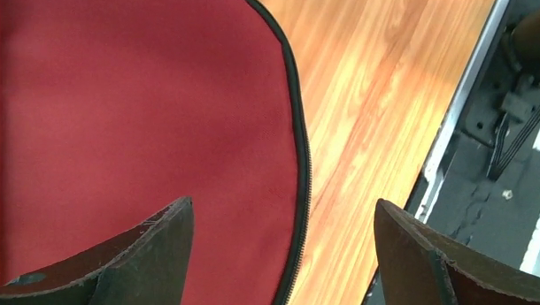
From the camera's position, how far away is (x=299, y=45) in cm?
31.4

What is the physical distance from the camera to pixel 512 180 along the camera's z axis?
32.3 centimetres

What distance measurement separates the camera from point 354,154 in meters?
0.312

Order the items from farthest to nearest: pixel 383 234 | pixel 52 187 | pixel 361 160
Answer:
1. pixel 361 160
2. pixel 52 187
3. pixel 383 234

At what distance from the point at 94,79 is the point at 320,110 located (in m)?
0.166

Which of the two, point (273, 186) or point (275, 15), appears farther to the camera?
point (275, 15)

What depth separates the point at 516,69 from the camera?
32.5 centimetres

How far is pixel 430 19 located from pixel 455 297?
315mm

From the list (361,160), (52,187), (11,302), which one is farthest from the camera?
(361,160)

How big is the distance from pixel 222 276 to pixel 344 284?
0.368ft

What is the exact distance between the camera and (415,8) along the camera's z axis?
1.091ft

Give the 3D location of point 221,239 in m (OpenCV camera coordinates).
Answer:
(-0.030, 0.054, 0.237)

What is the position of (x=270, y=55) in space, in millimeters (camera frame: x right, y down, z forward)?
(1, -60, 240)

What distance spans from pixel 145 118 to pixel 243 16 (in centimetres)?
8.7

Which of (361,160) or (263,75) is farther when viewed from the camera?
(361,160)

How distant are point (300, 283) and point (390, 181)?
0.364 ft

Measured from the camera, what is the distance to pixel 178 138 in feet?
0.768

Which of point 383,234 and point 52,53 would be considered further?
point 52,53

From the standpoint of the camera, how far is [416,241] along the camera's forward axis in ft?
0.328

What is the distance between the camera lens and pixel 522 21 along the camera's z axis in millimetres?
316

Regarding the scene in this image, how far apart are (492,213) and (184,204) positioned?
0.947 ft

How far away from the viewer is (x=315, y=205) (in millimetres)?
303

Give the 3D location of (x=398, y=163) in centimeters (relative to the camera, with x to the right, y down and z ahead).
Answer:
(10.8, 1.0, 31.6)
